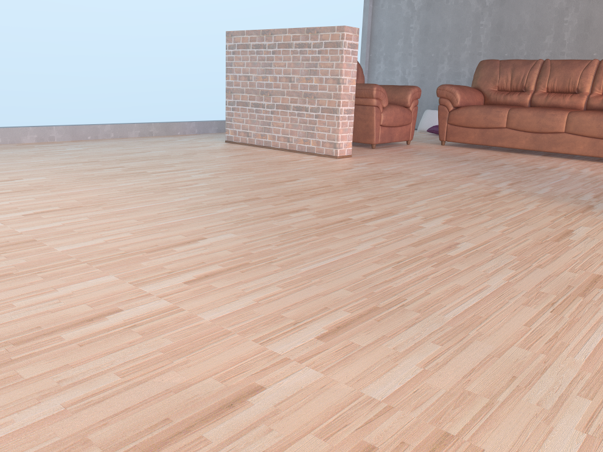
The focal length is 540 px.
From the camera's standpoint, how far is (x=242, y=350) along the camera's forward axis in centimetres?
123

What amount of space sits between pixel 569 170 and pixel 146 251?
3.76 metres

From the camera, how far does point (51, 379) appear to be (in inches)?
42.8

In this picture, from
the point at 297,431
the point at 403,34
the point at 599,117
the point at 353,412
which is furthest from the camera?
the point at 403,34

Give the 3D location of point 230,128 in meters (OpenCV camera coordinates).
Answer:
(-0.71, -0.96, 5.35)

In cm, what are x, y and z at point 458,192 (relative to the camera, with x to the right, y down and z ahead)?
(95, -20, 326)

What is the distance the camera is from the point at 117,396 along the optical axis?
1.04 m

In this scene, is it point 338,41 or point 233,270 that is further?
point 338,41

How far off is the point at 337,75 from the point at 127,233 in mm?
2791

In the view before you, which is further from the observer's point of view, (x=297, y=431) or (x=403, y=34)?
(x=403, y=34)

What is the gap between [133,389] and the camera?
106 cm

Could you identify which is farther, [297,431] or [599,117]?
[599,117]

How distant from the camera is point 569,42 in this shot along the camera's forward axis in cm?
653

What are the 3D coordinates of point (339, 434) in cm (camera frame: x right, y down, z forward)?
(7, 37, 95)

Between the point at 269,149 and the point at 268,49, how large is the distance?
89 centimetres

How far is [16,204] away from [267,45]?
2.96 m

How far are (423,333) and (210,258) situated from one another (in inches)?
32.3

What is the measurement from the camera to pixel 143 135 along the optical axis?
18.5ft

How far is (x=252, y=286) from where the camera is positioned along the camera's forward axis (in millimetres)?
1623

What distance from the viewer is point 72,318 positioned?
1.36 m

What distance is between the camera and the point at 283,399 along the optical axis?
1.05m

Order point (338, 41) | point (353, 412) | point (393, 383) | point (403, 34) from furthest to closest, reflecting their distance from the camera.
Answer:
point (403, 34) → point (338, 41) → point (393, 383) → point (353, 412)

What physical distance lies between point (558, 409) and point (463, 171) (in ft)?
10.7
